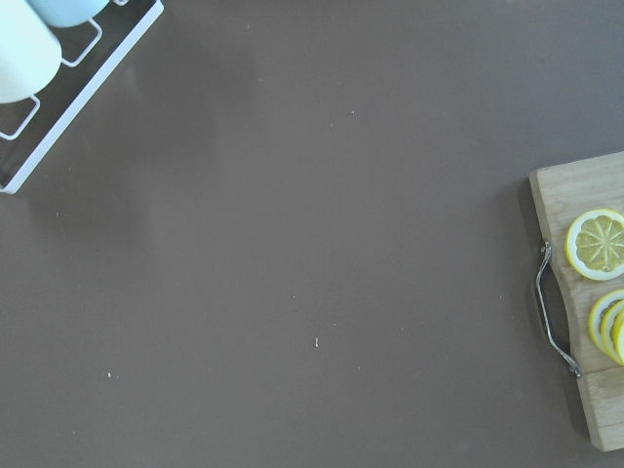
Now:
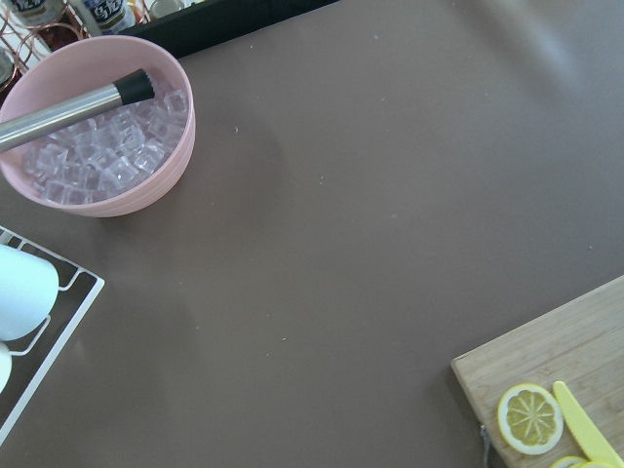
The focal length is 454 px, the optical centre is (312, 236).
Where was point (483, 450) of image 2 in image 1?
[539, 266]
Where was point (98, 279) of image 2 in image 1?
[157, 1]
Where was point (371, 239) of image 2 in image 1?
[478, 22]
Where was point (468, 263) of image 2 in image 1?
[582, 74]
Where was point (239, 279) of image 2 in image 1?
[316, 35]
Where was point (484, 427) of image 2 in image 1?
[548, 244]
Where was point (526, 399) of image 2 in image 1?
[602, 225]
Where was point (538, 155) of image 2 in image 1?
out of view
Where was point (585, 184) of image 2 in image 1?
out of view
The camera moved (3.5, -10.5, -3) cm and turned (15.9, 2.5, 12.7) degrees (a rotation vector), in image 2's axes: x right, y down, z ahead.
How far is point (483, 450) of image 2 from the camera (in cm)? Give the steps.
In image 1: (539, 266)
Lens distortion: small
With the camera's turn undone = (539, 266) rotated by (-15.9, -2.5, -12.7) degrees = (539, 344)
Parallax in y = 344 - 450 = -106 px
Pixels from centre = 344 - 236 = 108 px
Depth = (focal length * move down - pixels from centre * move ahead) / parallax = (454 * (-10.5) - 108 * (-3)) / (-106) = (-4767 - (-324)) / (-106) = -4443 / (-106) = 41.9 cm
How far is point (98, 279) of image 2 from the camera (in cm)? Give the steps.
In image 1: (157, 1)
Lens distortion: small
With the camera's turn undone = (157, 1) rotated by (-15.9, -2.5, -12.7) degrees = (117, 178)
Parallax in y = 178 - 279 = -101 px
Pixels from centre = 178 - 236 = -58 px
Depth = (focal length * move down - pixels from centre * move ahead) / parallax = (454 * (-10.5) - (-58) * (-3)) / (-101) = (-4767 - 174) / (-101) = -4941 / (-101) = 48.9 cm
